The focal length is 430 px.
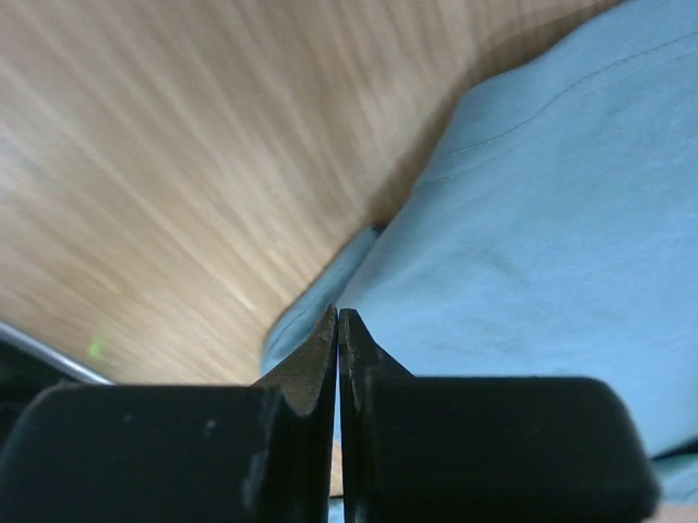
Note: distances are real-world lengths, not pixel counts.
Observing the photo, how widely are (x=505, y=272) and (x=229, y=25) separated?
14.3 centimetres

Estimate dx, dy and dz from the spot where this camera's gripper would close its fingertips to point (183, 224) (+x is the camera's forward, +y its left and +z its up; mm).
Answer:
(10, 59, 33)

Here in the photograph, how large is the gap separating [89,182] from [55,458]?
0.136 meters

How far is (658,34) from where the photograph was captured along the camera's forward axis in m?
0.119

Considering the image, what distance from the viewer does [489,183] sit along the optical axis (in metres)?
0.145

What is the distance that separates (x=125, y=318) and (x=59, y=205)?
66mm

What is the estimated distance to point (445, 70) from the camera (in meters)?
0.124

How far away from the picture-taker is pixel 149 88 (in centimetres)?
12.1

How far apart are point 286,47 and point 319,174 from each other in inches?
1.68

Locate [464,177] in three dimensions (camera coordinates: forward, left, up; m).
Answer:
(0.138, -0.037, 0.028)

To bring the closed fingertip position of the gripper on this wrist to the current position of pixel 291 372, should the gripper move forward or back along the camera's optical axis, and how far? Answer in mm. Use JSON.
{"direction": "back", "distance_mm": 60}

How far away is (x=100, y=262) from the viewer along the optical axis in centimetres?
16.9

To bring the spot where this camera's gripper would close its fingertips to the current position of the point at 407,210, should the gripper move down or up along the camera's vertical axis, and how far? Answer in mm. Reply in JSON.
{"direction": "up", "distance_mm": 36}

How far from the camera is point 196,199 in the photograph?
151 mm

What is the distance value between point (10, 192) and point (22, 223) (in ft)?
0.047

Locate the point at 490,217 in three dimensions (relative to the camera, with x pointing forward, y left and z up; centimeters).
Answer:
(16.0, -5.3, 1.7)

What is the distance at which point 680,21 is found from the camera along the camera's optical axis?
0.117 metres

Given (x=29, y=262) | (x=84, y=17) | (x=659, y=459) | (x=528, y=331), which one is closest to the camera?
(x=659, y=459)

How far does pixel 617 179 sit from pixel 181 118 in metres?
0.152

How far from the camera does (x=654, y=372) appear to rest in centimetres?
26.8

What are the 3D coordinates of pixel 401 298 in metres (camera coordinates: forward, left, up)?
(0.184, -0.022, -0.015)

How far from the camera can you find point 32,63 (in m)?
0.114

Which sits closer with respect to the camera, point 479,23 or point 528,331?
point 479,23

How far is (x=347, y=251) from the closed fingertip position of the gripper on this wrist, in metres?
0.033

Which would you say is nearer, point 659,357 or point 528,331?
point 528,331

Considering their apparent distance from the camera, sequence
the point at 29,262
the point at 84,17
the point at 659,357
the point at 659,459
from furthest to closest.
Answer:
the point at 659,357 > the point at 29,262 > the point at 84,17 > the point at 659,459
